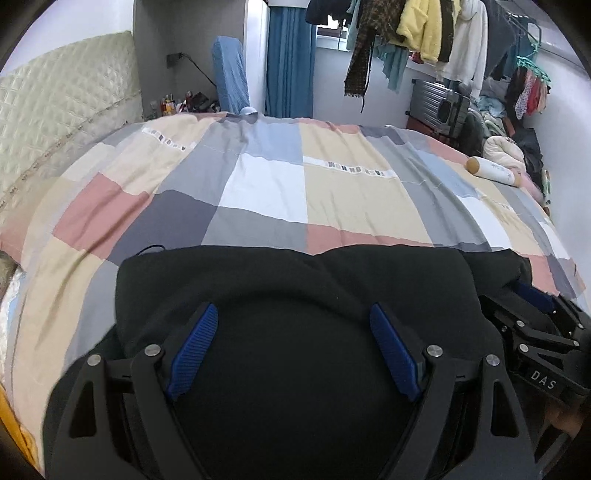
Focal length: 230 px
At what distance from the camera does the patchwork bedspread @ column 332, row 184 appear?

around 46.1 cm

Please tell me whether the black garment @ column 295, row 288 or the spot at pixel column 133, row 126 is farther from the camera.

the spot at pixel column 133, row 126

Check: the suitcase @ column 439, row 107 nearer than 70 cm to camera? Return a boolean.

false

What's the z-distance of the blue curtain @ column 290, row 59 from the camera?

around 141.8 cm

What's the distance from my viewpoint to the spot at pixel column 443, row 242?

around 36.4 cm

